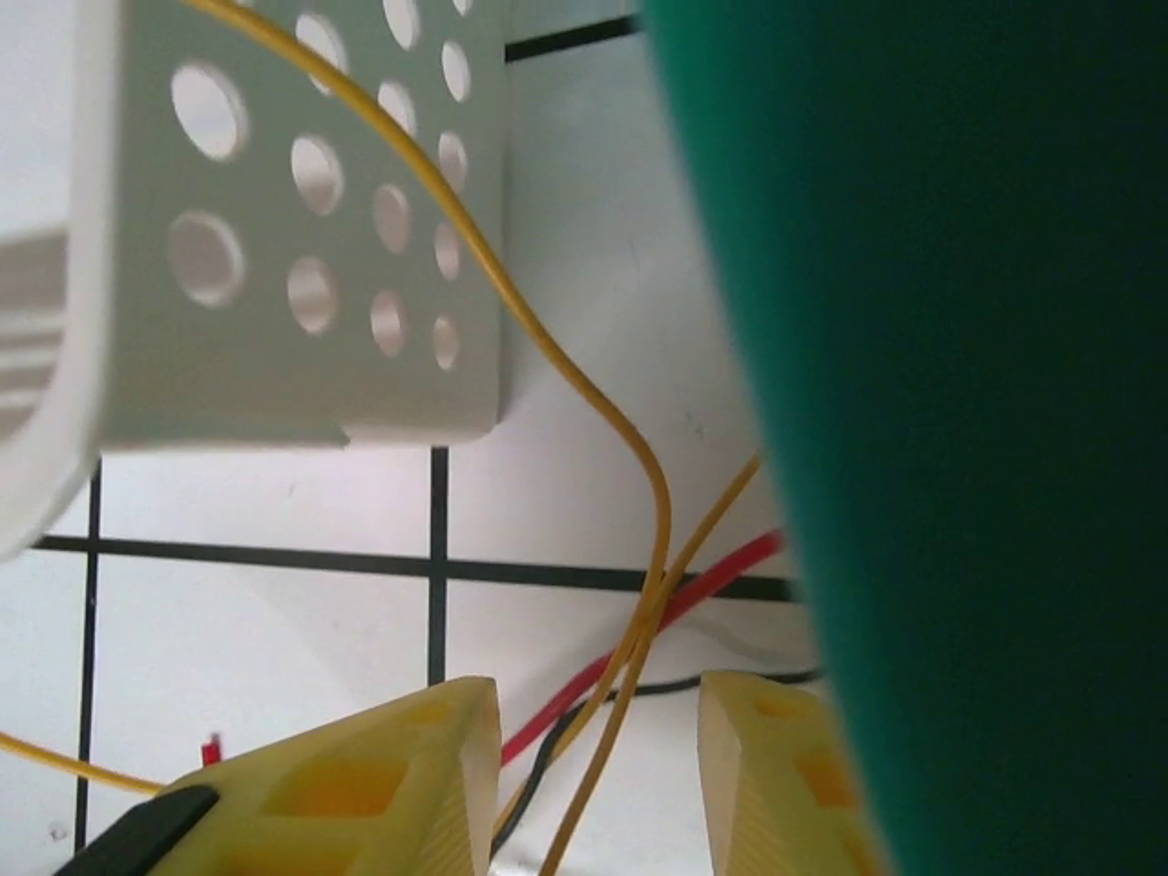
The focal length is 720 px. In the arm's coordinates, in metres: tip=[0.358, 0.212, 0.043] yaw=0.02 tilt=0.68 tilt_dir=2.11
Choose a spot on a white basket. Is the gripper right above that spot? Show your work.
White basket: pixel (274, 291)
Spot straight below the gripper: (667, 666)
Offset right in the image ≈ -0.022 m
Offset up in the image ≈ 0.049 m
Image right, in the arm's axes = (cos(yaw), sin(yaw)) = (cos(0.02), sin(0.02)) = (1.000, 0.020)
Image up, in the arm's axes = (-sin(yaw), cos(yaw)) = (-0.020, 1.000)
Move = offset right × image right + offset up × image up = -0.022 × (1.000, 0.020) + 0.049 × (-0.020, 1.000) = (-0.023, 0.049) m
New position = tip + move = (0.358, 0.212) + (-0.023, 0.049) = (0.335, 0.261) m
Distance to move = √((-0.023)² + 0.049²) = 0.054 m
Lined up (within 0.02 m)? 0.054 ≥ 0.02, so no
